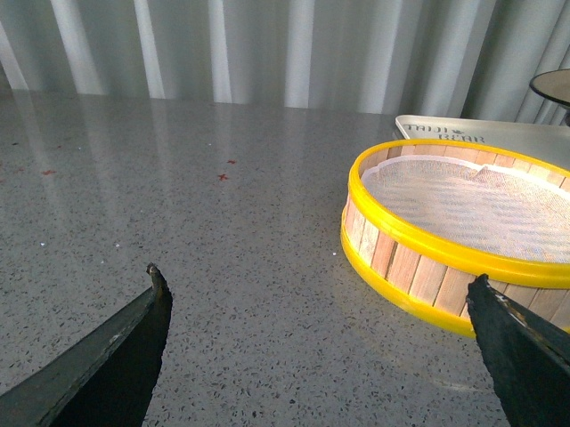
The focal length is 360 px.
Question: How much does the wrist need to advance for the fingertips to be even with the yellow-rimmed steamer basket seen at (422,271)?
Answer: about 11.1 centimetres

Question: How big is the sideways gap from the hand to the yellow-rimmed steamer basket, and which way?
Answer: 8.4 centimetres right

